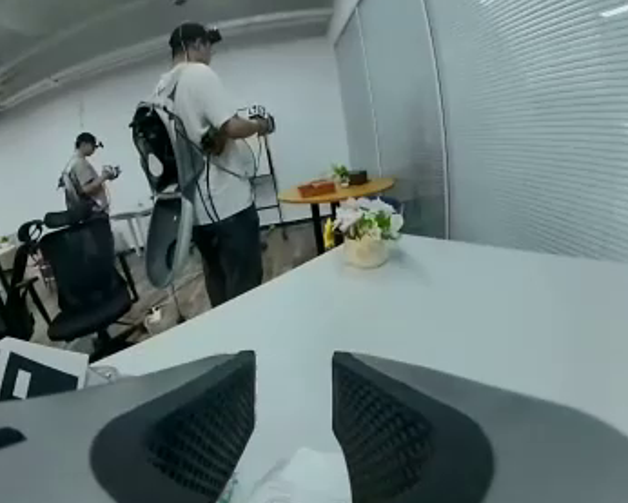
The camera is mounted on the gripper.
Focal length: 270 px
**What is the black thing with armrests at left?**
An office chair

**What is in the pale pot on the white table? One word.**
Flowers

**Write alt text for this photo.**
A gripper's view over a white table in an office, with two people in caps wearing backpacks in the background.

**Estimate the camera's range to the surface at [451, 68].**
Measured from the camera, the surface at [451, 68] is 116.0 centimetres away.

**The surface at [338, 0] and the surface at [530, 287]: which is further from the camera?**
In terms of distance to the camera, between the surface at [338, 0] and the surface at [530, 287] the larger belongs to the surface at [338, 0].

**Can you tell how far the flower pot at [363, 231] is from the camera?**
Looking through the camera, the flower pot at [363, 231] is about 73.7 centimetres away.

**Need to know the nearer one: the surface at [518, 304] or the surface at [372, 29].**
Comparing the surface at [518, 304] and the surface at [372, 29], the smaller distance from the camera belongs to the surface at [518, 304].

